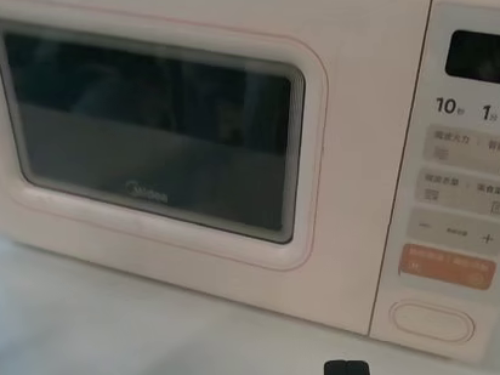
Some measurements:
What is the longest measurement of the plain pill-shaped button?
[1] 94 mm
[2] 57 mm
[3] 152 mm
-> 2
